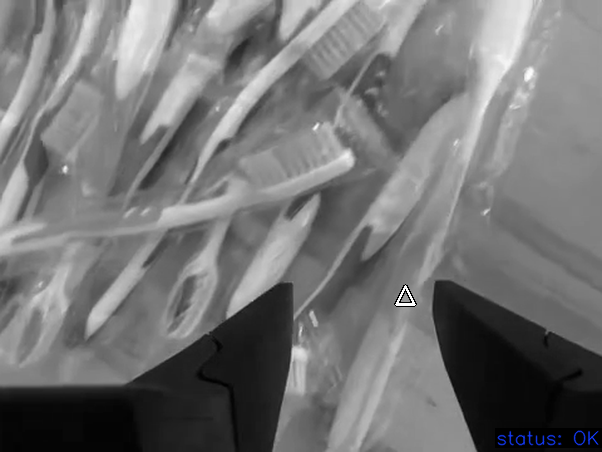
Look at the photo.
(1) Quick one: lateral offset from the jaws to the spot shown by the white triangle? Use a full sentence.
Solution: Taken left-right from the claw, the spot shown by the white triangle is located 15 mm right.
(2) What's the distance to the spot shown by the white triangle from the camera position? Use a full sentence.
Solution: Along the camera's viewing axis, the spot shown by the white triangle is 138 mm out.
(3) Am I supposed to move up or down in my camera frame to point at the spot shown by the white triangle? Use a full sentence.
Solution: The gripper, to aim squarely at the spot shown by the white triangle, must move in the image down.
